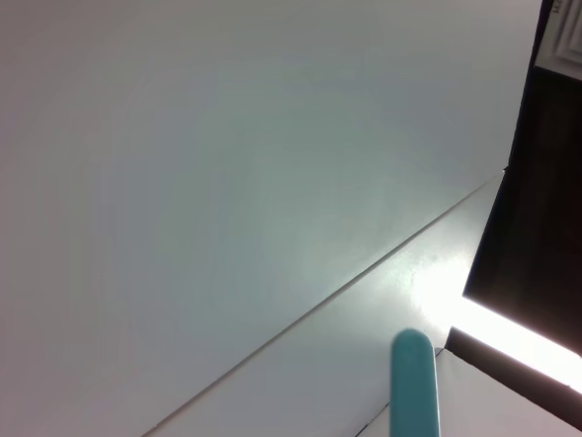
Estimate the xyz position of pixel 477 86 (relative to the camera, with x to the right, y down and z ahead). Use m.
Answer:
(0.210, -0.149, 0.691)

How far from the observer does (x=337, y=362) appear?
2.448 feet

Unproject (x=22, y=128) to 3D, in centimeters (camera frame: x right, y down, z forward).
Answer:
(-14.1, -4.8, 31.5)

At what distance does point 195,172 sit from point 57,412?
0.197 metres

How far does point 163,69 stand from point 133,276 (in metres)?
0.147

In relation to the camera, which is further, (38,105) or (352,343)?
(352,343)

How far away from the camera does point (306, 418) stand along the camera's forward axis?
753 millimetres

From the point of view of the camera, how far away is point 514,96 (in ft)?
2.576

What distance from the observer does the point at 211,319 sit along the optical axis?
51.3 centimetres

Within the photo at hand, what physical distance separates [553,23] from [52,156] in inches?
72.86

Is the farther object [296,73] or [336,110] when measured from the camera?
[336,110]

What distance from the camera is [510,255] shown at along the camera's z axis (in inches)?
91.75

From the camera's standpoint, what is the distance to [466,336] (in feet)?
7.406

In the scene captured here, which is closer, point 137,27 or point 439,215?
point 137,27

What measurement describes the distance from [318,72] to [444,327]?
0.646 metres

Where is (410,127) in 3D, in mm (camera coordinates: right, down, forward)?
(121, -93, 617)

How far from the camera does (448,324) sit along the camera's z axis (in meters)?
1.013

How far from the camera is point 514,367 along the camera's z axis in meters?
2.177

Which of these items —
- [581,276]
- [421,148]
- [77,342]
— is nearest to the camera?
[77,342]

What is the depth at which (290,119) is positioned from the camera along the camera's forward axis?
18.55 inches

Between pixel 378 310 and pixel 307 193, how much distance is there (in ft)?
0.959

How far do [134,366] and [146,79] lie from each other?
8.95 inches

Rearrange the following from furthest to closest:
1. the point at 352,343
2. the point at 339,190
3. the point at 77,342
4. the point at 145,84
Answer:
the point at 352,343 → the point at 339,190 → the point at 77,342 → the point at 145,84
